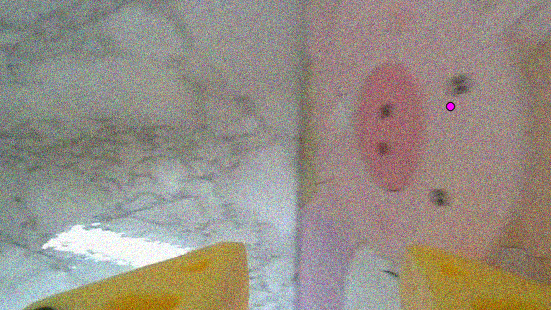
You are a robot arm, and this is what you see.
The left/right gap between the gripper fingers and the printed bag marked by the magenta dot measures two centimetres to the right.
